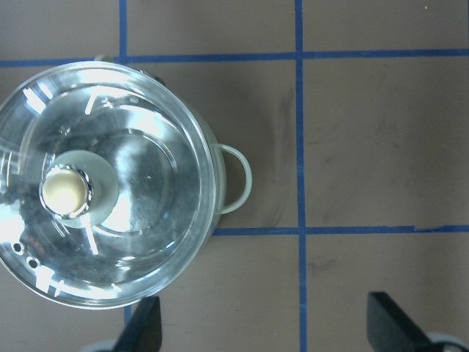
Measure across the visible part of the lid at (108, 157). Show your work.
Real span ≈ 24.0 cm
Edges: (108, 63), (108, 307)
Apparent span = 307 - 63 = 244 px
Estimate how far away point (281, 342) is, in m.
0.467
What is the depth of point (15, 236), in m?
0.348
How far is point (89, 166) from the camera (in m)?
0.289
